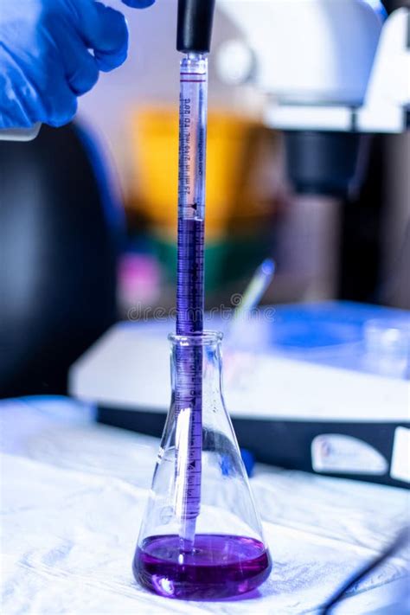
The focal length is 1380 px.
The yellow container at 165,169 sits 194.2 cm from the camera.
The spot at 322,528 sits 88.4 cm from the camera.
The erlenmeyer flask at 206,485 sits 78.8 cm from the camera.
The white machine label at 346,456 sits 98.7 cm from the camera.
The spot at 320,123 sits 105.5 cm from the camera.
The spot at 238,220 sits 207.5 cm from the camera.
